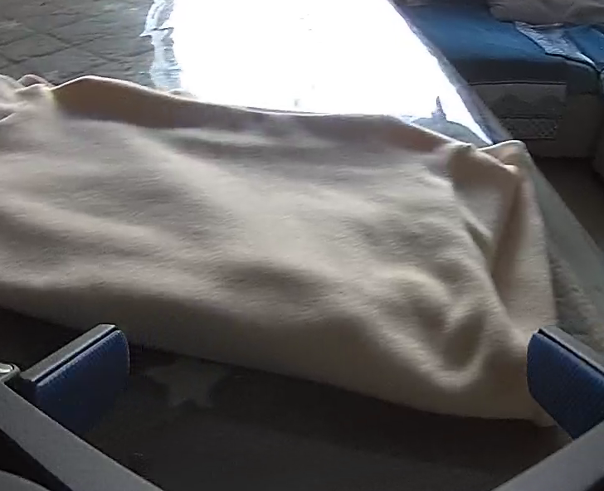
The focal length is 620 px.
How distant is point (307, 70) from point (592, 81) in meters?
1.407

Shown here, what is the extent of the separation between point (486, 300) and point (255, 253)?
0.241 feet

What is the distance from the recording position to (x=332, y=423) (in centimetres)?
17.2

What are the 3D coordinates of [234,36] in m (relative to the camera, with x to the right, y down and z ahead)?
(-0.054, -0.162, 0.460)

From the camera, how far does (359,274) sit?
19.3 centimetres

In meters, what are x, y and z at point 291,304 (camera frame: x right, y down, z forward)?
(-0.003, 0.017, 0.178)

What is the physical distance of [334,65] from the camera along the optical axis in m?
0.417

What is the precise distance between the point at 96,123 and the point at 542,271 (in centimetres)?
20.5

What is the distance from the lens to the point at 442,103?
1.219 feet

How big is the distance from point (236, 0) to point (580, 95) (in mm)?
1296

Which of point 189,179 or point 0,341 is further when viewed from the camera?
point 189,179

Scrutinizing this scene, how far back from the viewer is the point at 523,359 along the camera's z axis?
0.167 metres

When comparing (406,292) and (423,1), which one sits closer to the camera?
(406,292)

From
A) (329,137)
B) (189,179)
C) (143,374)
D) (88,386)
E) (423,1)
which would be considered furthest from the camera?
(423,1)

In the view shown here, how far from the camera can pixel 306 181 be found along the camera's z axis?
248 millimetres

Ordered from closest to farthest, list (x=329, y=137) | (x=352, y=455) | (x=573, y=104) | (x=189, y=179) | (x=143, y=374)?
(x=352, y=455) < (x=143, y=374) < (x=189, y=179) < (x=329, y=137) < (x=573, y=104)

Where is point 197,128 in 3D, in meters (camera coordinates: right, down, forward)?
(-0.048, -0.052, 0.273)

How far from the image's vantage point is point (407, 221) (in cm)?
22.2

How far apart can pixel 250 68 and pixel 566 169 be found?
59.90 inches

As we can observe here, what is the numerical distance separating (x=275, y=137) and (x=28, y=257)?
124 millimetres

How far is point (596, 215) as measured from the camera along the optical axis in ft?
4.951

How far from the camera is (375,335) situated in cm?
17.3

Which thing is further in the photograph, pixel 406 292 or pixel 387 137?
pixel 387 137
